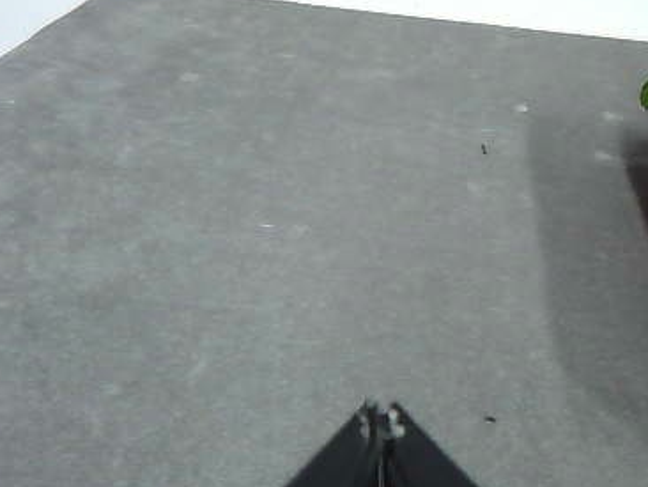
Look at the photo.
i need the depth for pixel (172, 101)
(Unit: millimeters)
535 millimeters

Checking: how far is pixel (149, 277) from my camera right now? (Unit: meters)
0.366 meters

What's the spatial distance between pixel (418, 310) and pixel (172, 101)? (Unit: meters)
0.258 meters

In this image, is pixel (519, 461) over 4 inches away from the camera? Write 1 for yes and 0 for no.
1

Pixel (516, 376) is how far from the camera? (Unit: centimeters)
32.0 centimeters

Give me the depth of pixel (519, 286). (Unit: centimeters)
37.5 centimeters

